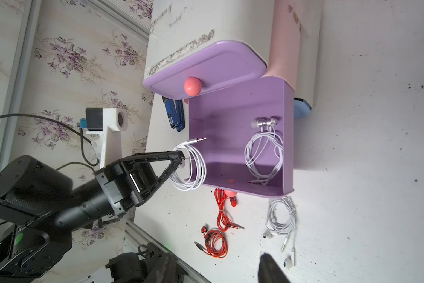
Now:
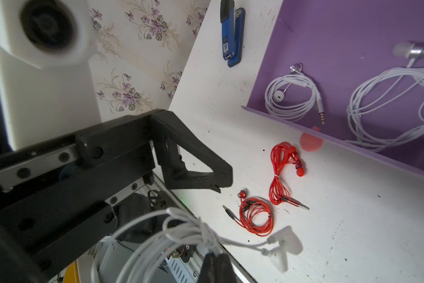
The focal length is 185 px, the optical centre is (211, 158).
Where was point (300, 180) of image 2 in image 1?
[235, 208]
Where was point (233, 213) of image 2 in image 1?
[201, 245]
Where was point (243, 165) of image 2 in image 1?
[201, 206]
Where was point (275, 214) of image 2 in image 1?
[226, 238]
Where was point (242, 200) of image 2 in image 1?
[205, 233]
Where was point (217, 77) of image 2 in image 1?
[172, 139]
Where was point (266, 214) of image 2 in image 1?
[221, 239]
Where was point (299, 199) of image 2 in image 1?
[238, 222]
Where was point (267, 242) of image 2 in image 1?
[225, 260]
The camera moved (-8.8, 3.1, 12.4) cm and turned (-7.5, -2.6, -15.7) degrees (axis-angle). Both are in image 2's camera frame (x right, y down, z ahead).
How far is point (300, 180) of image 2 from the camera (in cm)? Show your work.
In image 1: (235, 208)
Lens distortion: small
Corrected for the turn = (235, 208) rotated by (7.5, 2.6, 15.7) degrees = (232, 189)
Parallax in x = 232 - 300 = -68 px
Pixels from centre = 232 - 211 = 21 px
Depth = (focal length * move right - pixels from centre * move ahead) / parallax = (185 * (-8.8) - 21 * 12.4) / (-68) = (-1628 - 260.4) / (-68) = -1888.4 / (-68) = 27.8 cm
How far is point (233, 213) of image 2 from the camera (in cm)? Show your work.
In image 1: (201, 245)
Lens distortion: small, but non-square pixels can throw off triangulation
Estimated depth ≈ 35.0 cm
